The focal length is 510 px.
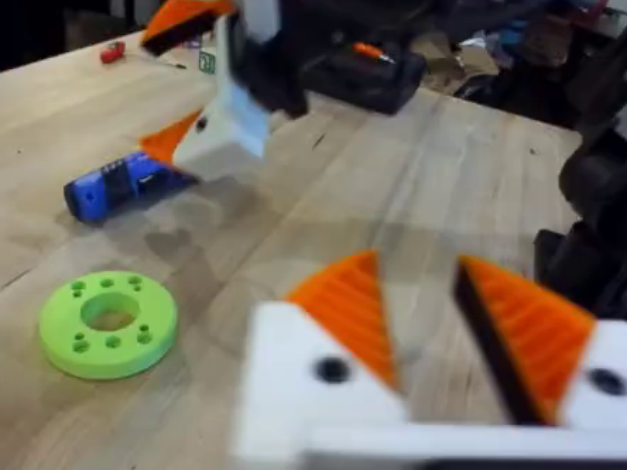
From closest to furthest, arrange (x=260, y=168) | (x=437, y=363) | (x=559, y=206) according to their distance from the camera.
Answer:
(x=437, y=363) → (x=260, y=168) → (x=559, y=206)

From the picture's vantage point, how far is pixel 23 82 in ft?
2.173

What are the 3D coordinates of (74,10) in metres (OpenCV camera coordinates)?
(-1.232, -1.155, 2.612)

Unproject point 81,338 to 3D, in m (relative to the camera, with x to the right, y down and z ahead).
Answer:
(-0.151, 0.067, 0.327)

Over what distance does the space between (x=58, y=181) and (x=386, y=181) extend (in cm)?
36.1

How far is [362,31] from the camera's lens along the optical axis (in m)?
0.325

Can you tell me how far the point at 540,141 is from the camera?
32.67 inches

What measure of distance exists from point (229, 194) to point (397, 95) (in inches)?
14.52

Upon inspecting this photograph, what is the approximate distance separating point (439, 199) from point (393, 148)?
0.125 meters

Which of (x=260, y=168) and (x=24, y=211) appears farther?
(x=260, y=168)

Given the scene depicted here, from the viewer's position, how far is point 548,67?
1830 mm

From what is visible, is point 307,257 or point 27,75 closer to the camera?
point 307,257

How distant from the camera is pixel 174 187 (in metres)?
0.519

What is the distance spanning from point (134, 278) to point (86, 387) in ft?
0.291

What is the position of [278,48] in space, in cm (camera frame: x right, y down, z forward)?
(-2.2, -11.9, 33.0)

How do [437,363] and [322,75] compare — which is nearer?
[437,363]

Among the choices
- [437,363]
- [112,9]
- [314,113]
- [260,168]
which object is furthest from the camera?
[112,9]

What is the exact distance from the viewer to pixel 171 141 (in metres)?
0.358

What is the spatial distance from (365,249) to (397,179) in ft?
0.540

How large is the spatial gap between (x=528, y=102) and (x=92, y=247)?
1766mm

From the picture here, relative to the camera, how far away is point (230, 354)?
0.361 meters

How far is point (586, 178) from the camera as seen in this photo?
1.350 ft

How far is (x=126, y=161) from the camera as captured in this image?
0.472m
